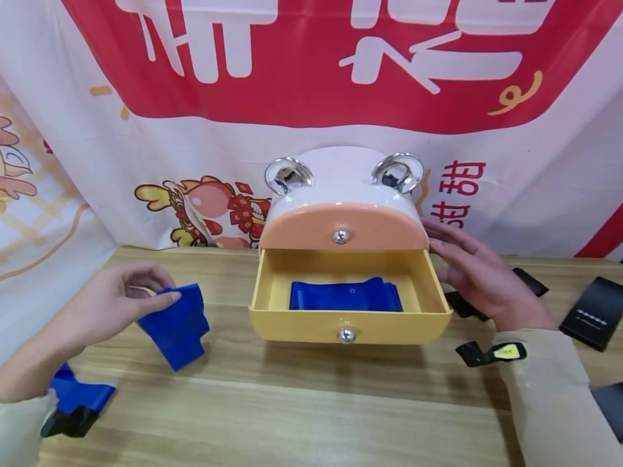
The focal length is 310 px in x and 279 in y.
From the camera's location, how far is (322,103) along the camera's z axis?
0.45 meters

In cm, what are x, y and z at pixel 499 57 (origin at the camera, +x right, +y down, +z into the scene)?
(22.5, -23.5, 39.3)

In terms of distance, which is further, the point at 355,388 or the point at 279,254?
the point at 279,254

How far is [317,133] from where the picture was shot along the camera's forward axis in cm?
48.7

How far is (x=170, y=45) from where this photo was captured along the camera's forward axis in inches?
15.45

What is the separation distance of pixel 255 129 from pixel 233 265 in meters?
0.31

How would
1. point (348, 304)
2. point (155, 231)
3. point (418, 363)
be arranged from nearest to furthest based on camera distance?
point (348, 304), point (418, 363), point (155, 231)

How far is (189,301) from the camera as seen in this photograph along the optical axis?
38.9 cm

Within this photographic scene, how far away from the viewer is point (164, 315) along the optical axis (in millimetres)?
371

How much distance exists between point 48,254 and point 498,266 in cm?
72.7

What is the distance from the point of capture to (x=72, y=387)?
17.51 inches

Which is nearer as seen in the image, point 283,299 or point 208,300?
point 283,299

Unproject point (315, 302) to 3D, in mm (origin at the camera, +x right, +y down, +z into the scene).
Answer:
(4, 105, 425)

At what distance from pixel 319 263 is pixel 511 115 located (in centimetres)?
35.3

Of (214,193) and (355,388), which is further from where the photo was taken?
(214,193)

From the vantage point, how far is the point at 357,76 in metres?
0.42

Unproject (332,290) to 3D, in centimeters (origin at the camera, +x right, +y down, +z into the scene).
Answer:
(2.9, 8.9, 44.7)

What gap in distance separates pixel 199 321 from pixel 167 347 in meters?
0.05

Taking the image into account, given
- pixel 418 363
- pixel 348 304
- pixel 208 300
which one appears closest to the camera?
pixel 348 304

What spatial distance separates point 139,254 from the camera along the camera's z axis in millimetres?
688

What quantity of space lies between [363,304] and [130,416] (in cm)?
36.2

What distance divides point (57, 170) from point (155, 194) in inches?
6.91

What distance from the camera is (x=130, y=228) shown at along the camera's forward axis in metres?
0.63
